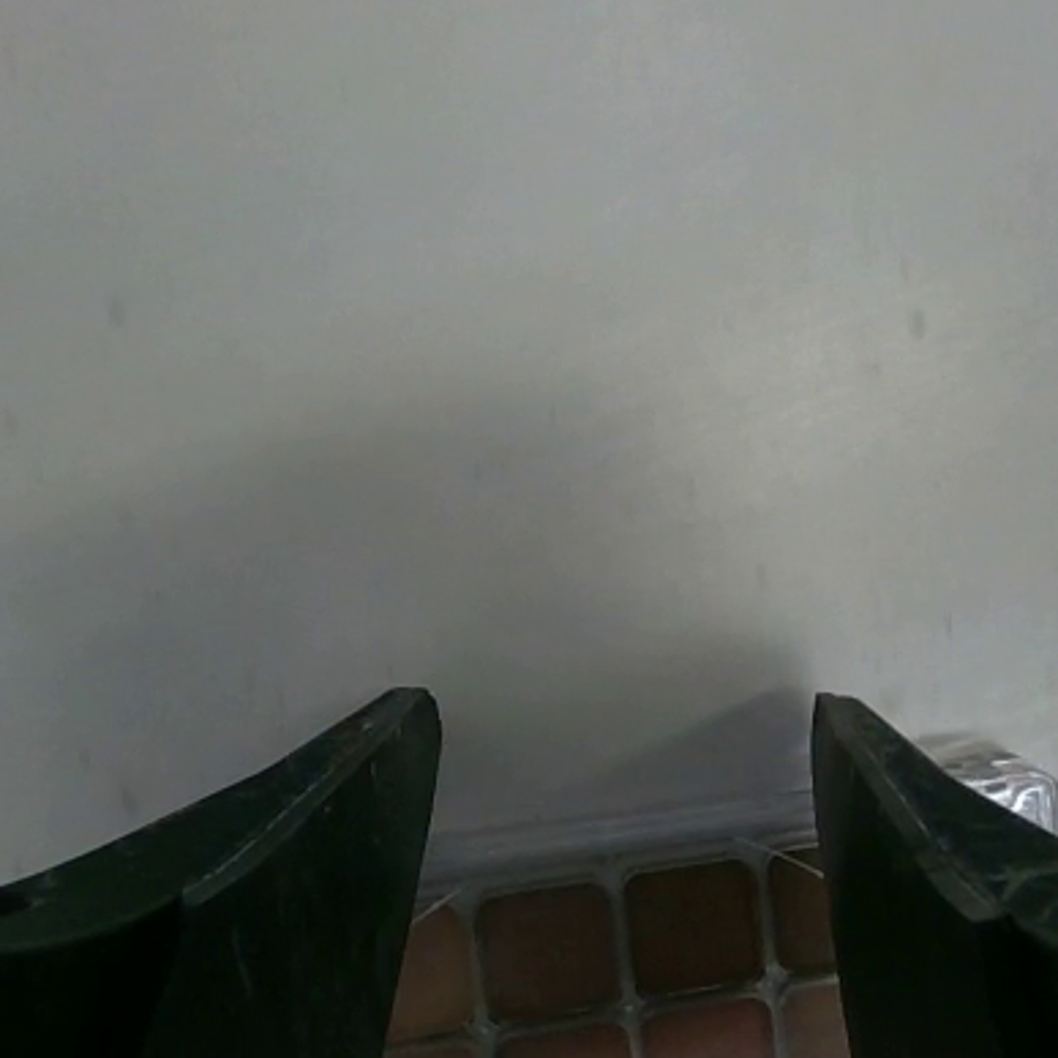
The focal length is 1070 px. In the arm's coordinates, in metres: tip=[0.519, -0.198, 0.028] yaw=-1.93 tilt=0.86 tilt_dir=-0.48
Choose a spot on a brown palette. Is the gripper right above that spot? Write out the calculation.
Brown palette: pixel (609, 1010)
Where the gripper would land: (618, 718)
Offset right in the image ~ -0.001 m
Offset up in the image ~ -0.043 m
Image right, in the arm's axes = (cos(yaw), sin(yaw)) = (cos(-1.93), sin(-1.93)) = (-0.352, -0.936)
Image up, in the arm's axes = (-sin(yaw), cos(yaw)) = (0.936, -0.352)
Move = offset right * image right + offset up * image up = -0.001 * (-0.352, -0.936) + (-0.043) * (0.936, -0.352) = (-0.040, 0.016) m
Target = tip + move = (0.519, -0.198) + (-0.040, 0.016) = (0.479, -0.182) m
Distance to move = sqrt((-0.040)**2 + 0.016**2) = 0.043 m
Lined up (within 0.02 m)? 0.043 >= 0.02, so no
